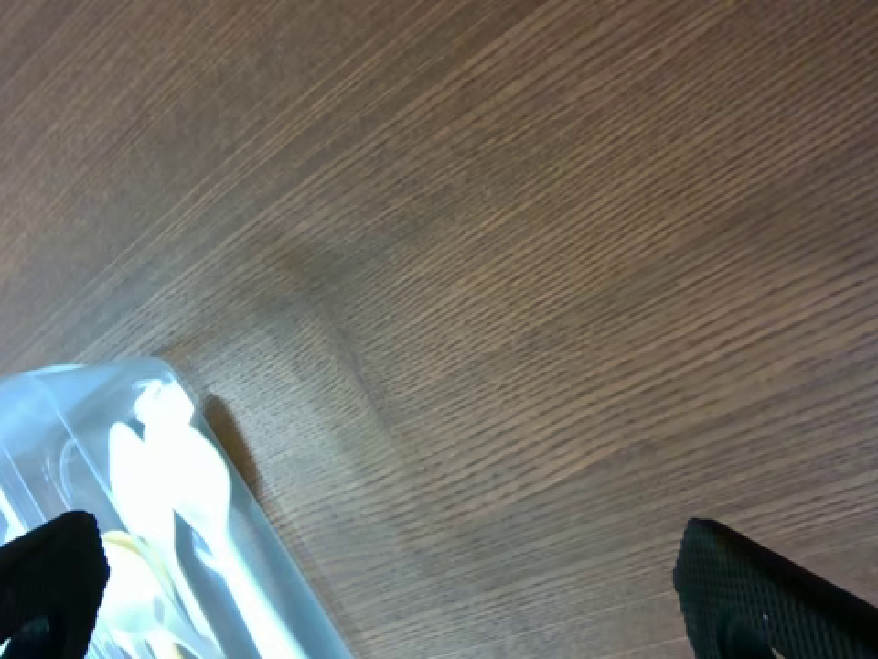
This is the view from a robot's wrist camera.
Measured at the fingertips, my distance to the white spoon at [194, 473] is 0.192 m.
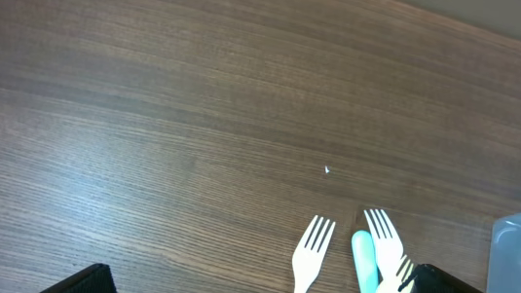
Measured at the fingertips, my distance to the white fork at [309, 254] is 0.202 m.
